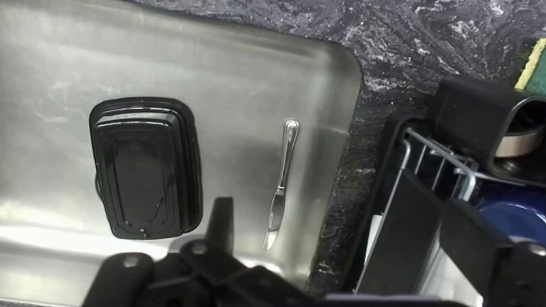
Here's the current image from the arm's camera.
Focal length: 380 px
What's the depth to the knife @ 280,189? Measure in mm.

Approx. 605 mm.

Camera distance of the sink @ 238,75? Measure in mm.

Approx. 534 mm.

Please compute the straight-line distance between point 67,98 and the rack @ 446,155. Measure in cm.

Approx. 49.1 cm.

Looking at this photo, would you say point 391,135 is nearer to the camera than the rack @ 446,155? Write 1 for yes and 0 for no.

0

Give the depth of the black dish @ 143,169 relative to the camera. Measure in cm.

Approx. 54.9 cm.

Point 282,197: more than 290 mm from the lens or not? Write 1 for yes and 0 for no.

1

